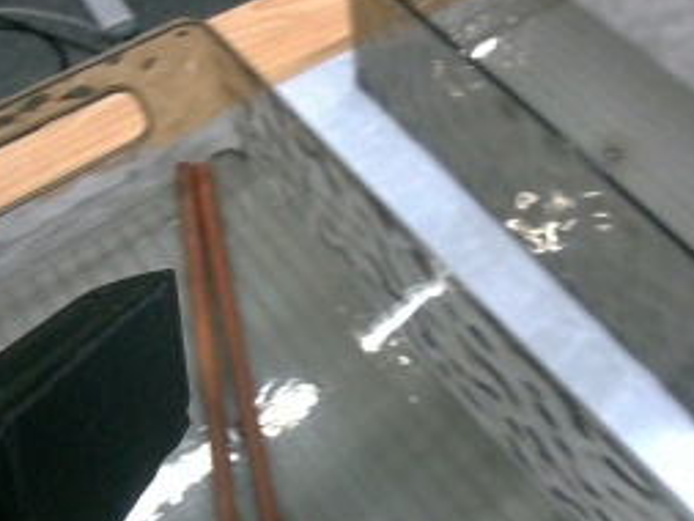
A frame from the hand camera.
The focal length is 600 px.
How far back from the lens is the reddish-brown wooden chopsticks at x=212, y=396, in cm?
24.2 centimeters.

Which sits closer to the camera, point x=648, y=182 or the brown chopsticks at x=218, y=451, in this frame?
The brown chopsticks at x=218, y=451.

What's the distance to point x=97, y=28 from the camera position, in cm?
130.4 centimeters.

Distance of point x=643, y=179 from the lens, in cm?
28.5 centimeters.

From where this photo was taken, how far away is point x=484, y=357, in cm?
19.2 centimeters.

